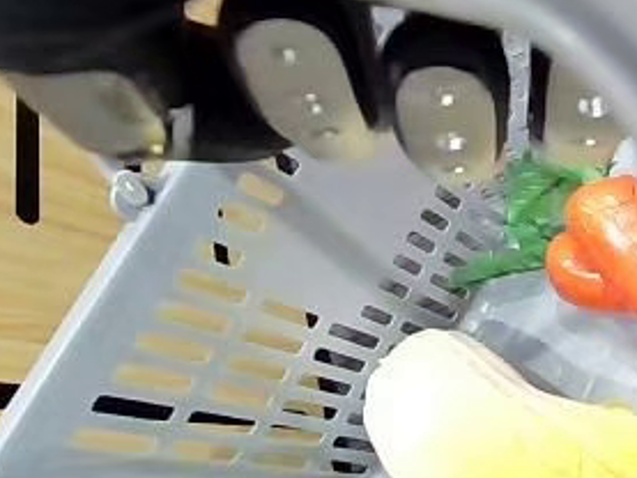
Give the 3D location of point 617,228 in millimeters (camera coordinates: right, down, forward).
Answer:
(125, -4, 275)

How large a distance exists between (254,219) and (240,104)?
18.9 centimetres

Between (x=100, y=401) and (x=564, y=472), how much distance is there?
174mm

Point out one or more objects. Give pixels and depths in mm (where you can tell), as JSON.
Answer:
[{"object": "basket", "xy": [189, 368], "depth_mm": 291}, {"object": "carrot", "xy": [617, 251]}]

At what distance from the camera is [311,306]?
1.024 ft

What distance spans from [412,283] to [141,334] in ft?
0.410

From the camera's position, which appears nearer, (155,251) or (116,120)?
(116,120)

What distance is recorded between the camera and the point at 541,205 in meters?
0.337

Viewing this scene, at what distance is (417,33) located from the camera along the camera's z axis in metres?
0.084

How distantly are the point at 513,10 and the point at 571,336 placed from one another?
29.1 centimetres

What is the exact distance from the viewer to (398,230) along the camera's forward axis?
32.6 centimetres

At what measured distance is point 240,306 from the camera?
29.6 centimetres

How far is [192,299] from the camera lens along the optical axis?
0.931 ft

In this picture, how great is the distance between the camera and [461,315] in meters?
0.355

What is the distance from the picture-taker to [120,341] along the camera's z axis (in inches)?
10.67

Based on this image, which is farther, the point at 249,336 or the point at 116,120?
the point at 249,336

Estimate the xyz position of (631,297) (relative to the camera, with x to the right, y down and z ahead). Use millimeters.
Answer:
(133, 26, 281)

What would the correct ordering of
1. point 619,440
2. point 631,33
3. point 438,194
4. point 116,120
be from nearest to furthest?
point 631,33 < point 116,120 < point 619,440 < point 438,194
